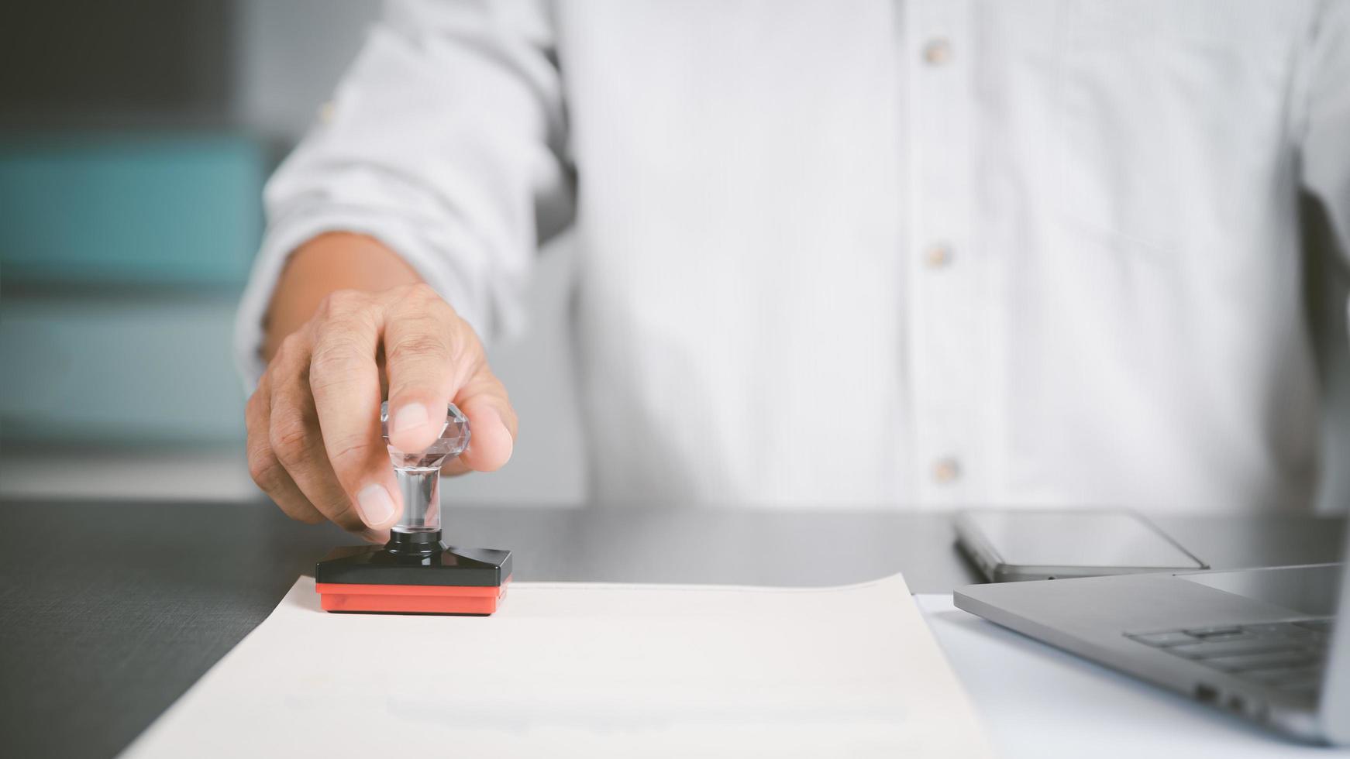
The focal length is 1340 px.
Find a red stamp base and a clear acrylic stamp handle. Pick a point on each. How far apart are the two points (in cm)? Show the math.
Red stamp base: at (411, 599), depth ≈ 46.7 cm
Clear acrylic stamp handle: at (424, 471), depth ≈ 48.8 cm
Offset in the image plane ≈ 4.3 cm
Depth offset = 48.8 − 46.7 = 2.1 cm
Total distance = √(offset in the image plane² + depth offset²) = √(4.3² + 2.1²) = 4.8 cm
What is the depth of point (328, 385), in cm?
49.8
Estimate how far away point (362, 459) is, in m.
0.493
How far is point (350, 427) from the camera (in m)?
0.490
